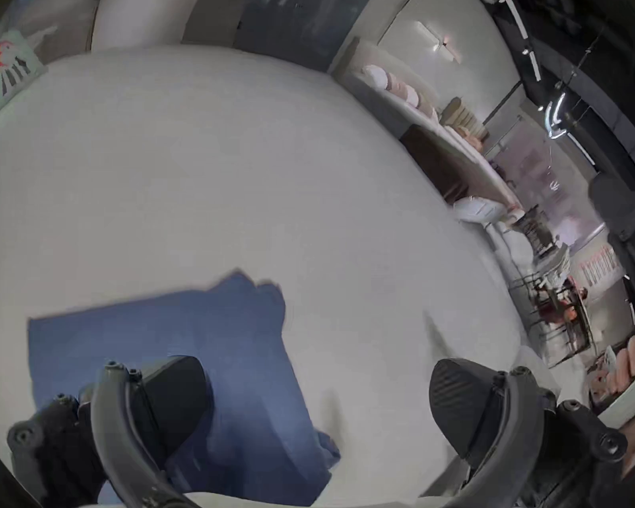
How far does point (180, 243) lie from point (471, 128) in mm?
5614

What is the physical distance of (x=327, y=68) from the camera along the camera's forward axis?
2229 mm

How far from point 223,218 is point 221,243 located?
0.036 meters

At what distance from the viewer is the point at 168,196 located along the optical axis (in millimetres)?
224

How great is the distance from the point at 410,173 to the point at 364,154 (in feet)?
0.613

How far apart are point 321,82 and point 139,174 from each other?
97.0cm

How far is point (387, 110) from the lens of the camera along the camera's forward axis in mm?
1757

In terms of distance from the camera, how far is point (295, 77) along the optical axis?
0.744 metres

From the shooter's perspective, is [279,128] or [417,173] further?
[417,173]

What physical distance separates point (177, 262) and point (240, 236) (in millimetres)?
76

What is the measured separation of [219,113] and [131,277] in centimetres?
36.0

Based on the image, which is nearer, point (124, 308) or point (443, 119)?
point (124, 308)

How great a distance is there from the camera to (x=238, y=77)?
0.519m

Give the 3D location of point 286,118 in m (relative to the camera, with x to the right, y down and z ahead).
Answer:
(-0.072, -0.315, 0.461)

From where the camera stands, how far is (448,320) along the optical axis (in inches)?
12.71

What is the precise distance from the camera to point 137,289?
16.2 cm

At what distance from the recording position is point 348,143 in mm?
518

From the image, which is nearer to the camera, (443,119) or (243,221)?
(243,221)

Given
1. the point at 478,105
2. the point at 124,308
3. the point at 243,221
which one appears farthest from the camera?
the point at 478,105

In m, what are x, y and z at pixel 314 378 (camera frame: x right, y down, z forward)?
(-0.003, 0.113, 0.185)

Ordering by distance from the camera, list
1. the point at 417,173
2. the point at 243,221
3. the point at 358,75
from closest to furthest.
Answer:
the point at 243,221 → the point at 417,173 → the point at 358,75

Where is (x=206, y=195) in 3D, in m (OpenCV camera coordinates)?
(-0.137, -0.072, 0.251)

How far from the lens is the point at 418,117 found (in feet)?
5.869
